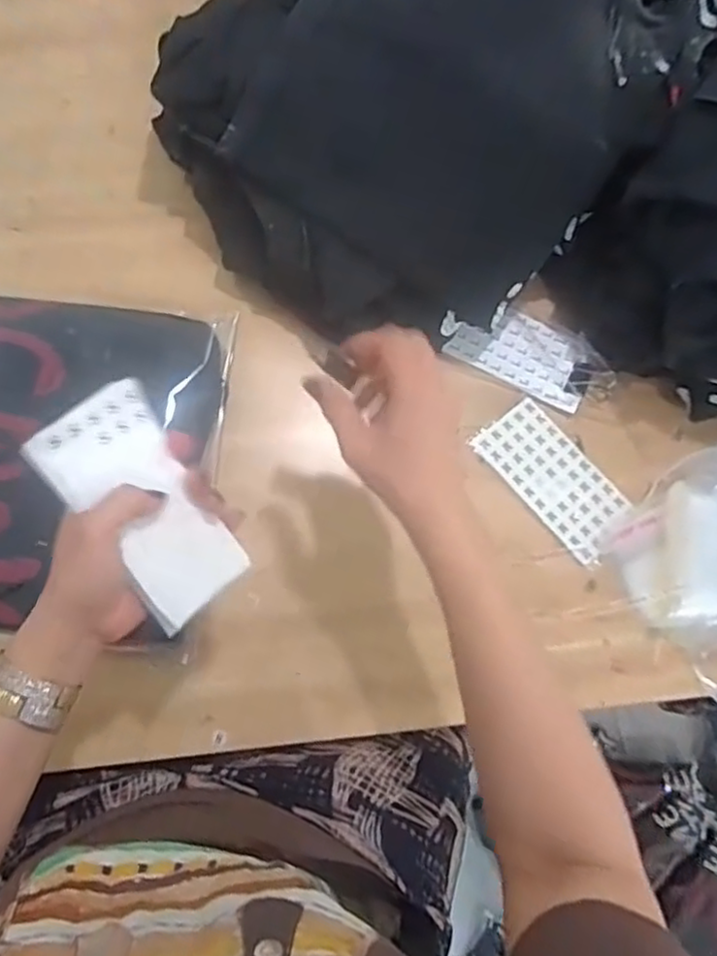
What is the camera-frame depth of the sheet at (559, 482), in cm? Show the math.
Edge pixels: (476, 433), (598, 562)
Physical size parallel to the image plane ≈ 15.1 cm
Size in the image = √((598 − 476)² + (562 − 433)²) = 178 px
Focal length ≈ 680 px
Distance from the camera = focal length × physical size ÷ size in the image = 680 × 15.1 ÷ 178 = 57.7 cm
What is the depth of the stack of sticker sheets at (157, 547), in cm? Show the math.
Edge pixels: (72, 407), (221, 592)
Physical size parallel to the image plane ≈ 14.2 cm
Size in the image = √((221 − 72)² + (592 − 407)²) = 238 px
Distance from the camera = focal length × physical size ÷ size in the image = 680 × 14.2 ÷ 238 = 40.6 cm
